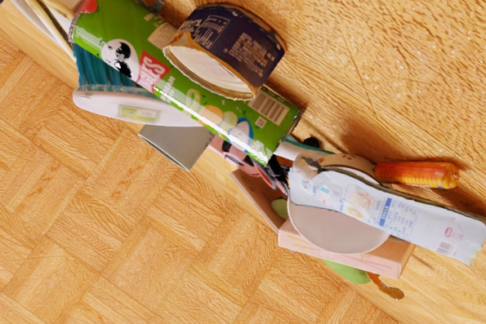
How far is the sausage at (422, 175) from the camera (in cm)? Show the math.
Opposite edges: (374, 168), (459, 177)
Actual size: about 7.5 cm
Size in pixels = sqrt((459 - 374)^2 + (177 - 168)^2) = 85 px
Focal length: about 750 px
Distance from the camera = focal length * actual size / size in pixels = 750 * 7.5 / 85 = 66.2 cm
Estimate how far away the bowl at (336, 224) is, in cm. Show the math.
Opposite edges: (298, 233), (388, 233)
Actual size: about 9.4 cm
Size in pixels = 388 - 298 = 90 px
Distance from the camera = focal length * actual size / size in pixels = 750 * 9.4 / 90 = 78.3 cm
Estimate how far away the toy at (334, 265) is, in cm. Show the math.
Opposite edges: (271, 203), (395, 299)
Actual size: about 23.8 cm
Size in pixels = sqrt((395 - 271)^2 + (299 - 203)^2) = 157 px
Distance from the camera = focal length * actual size / size in pixels = 750 * 23.8 / 157 = 113.7 cm
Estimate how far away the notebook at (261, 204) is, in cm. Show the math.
Opposite edges: (236, 169), (282, 226)
Actual size: about 11.4 cm
Size in pixels = sqrt((282 - 236)^2 + (226 - 169)^2) = 73 px
Distance from the camera = focal length * actual size / size in pixels = 750 * 11.4 / 73 = 117.1 cm
